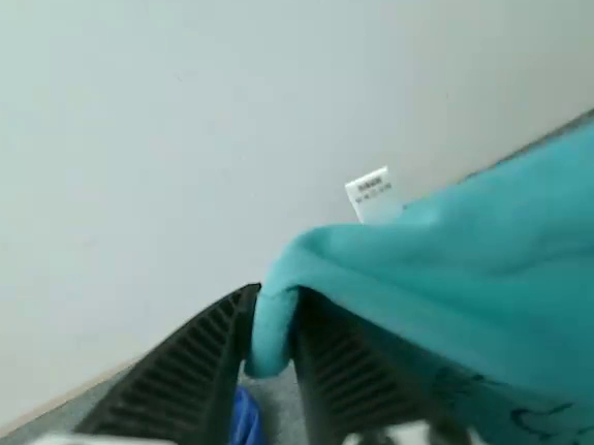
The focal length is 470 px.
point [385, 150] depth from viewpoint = 61 centimetres
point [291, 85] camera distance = 53 centimetres
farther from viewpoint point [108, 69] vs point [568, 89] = point [568, 89]
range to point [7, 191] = 49 centimetres
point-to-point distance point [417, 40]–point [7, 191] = 49 centimetres
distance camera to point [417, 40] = 56 centimetres
